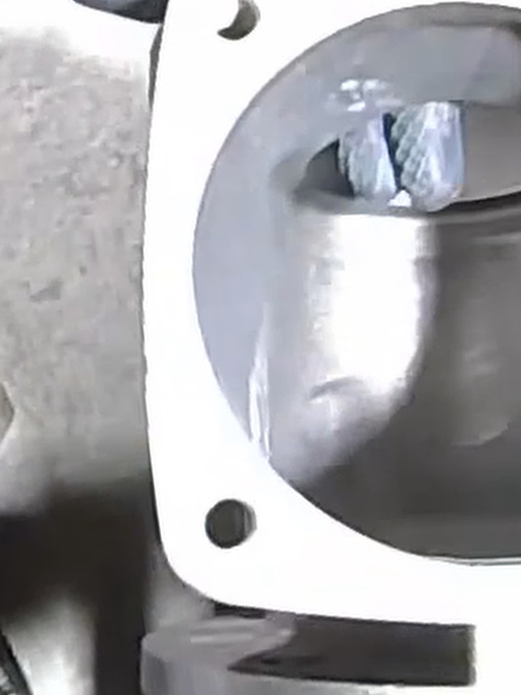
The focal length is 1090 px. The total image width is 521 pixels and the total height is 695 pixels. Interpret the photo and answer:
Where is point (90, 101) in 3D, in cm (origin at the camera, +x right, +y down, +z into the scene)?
(-10.5, -15.2, 66.4)

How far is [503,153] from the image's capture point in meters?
0.370

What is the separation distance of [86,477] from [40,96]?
0.234 m

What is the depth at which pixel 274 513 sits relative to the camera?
0.778 ft

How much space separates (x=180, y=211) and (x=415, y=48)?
83mm

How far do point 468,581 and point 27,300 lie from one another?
1.496 ft

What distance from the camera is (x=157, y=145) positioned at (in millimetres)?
245

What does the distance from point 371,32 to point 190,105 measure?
0.052 meters

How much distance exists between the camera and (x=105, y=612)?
61.5 centimetres

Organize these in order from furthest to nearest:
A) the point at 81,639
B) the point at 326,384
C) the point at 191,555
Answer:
the point at 81,639
the point at 326,384
the point at 191,555

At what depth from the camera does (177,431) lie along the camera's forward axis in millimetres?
239

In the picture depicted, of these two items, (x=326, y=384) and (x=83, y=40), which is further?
(x=83, y=40)

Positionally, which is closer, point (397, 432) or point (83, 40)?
point (397, 432)

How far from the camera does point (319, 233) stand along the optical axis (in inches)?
15.43

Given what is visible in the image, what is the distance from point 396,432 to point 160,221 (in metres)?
0.177

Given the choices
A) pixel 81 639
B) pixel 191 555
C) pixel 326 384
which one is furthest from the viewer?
pixel 81 639

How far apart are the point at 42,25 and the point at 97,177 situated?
101 mm

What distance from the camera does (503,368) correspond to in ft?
1.272

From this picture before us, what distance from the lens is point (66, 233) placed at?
65.4 cm

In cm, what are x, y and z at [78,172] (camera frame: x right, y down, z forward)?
(-11.1, -10.7, 66.1)

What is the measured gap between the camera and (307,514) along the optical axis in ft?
0.782

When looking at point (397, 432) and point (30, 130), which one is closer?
point (397, 432)

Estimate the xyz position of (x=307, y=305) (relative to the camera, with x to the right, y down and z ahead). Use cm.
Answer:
(1.7, -1.5, 38.9)
